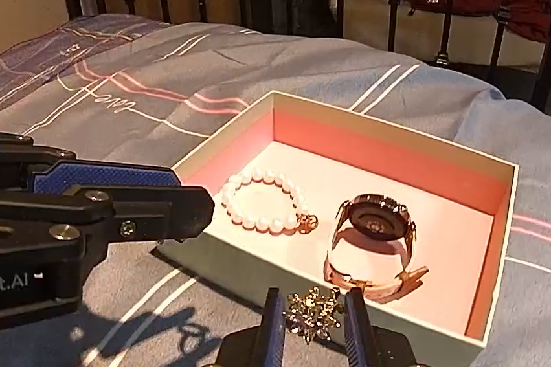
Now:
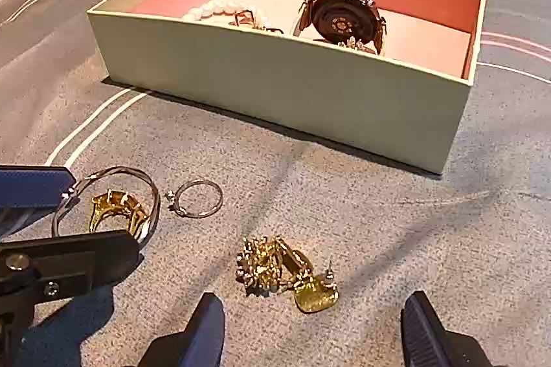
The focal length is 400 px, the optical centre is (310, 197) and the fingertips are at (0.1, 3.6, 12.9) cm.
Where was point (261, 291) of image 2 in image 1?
out of view
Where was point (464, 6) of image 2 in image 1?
[491, 191]
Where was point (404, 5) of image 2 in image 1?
[433, 184]
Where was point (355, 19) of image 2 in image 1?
[387, 223]
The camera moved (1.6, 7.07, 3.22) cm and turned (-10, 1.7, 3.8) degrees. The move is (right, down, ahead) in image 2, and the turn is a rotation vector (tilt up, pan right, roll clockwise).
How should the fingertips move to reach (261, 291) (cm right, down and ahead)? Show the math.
Same point in image 1: out of view, so can't triangulate
Depth by eye ≈ 12.9 cm
Right of the camera = (x - centre x) * depth / focal length = (261 - 310) * 12.9 / 400 = -1.6 cm
Down from the camera = (y - centre y) * depth / focal length = (291 - 197) * 12.9 / 400 = 3.0 cm
Offset = (right, down, depth) - fingertips = (-1.6, 3.0, 12.9) - (0.1, 3.6, 12.9) = (-1.7, -0.6, 0.0) cm
Between the fingers? yes
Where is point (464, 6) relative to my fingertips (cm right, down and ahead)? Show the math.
Same point in image 1: (491, 191)
Lens distortion: too large to triangulate
Depth by eye ≈ 23.3 cm
Right of the camera ≈ 10.4 cm
Down from the camera ≈ -12.9 cm
Offset = (right, down, depth) - fingertips = (10.4, -12.9, 23.3) - (0.1, 3.6, 12.9) = (10.3, -16.5, 10.4) cm
Between the fingers? no
